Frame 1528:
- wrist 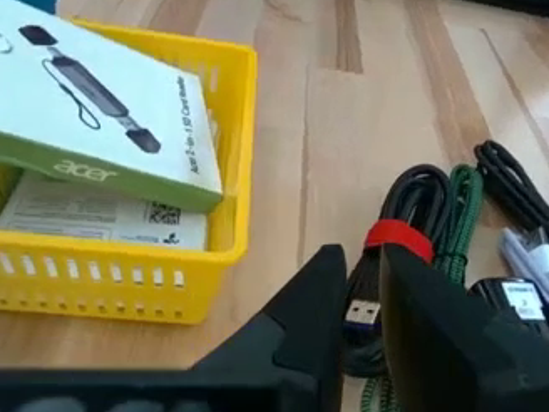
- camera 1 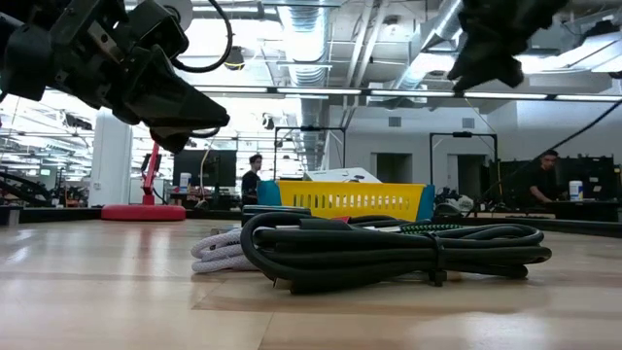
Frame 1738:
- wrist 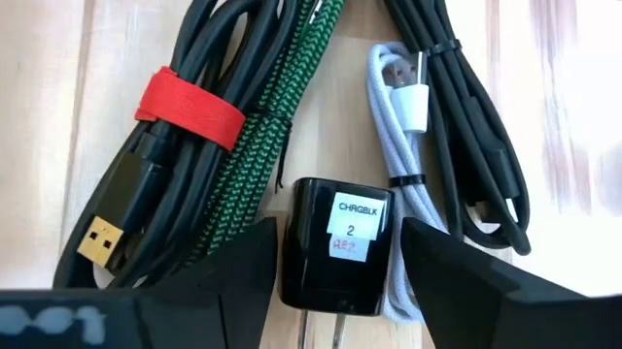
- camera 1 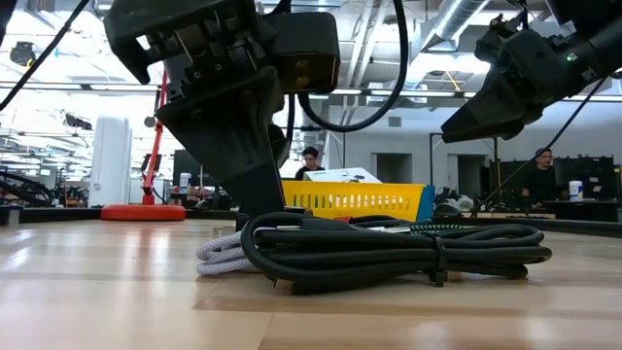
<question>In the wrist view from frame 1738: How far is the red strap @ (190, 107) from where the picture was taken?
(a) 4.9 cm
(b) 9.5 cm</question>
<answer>(b)</answer>
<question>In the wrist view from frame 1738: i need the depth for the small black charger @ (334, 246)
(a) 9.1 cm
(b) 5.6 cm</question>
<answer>(a)</answer>
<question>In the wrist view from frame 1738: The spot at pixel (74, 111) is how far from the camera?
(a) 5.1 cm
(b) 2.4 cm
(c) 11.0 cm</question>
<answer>(c)</answer>
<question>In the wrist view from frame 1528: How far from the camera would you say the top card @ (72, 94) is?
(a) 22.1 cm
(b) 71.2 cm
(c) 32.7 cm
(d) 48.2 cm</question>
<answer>(a)</answer>
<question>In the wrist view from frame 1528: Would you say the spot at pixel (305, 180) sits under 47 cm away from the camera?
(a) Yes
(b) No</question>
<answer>(a)</answer>
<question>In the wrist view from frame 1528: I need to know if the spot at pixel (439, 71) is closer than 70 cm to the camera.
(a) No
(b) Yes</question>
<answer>(b)</answer>
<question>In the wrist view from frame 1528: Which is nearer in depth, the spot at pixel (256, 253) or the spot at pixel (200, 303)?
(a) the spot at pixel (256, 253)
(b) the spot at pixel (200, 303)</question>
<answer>(b)</answer>
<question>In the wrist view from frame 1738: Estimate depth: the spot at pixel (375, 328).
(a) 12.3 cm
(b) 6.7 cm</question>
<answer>(a)</answer>
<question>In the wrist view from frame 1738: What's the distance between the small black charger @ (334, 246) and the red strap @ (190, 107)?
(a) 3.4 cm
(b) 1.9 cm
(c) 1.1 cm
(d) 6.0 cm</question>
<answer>(d)</answer>
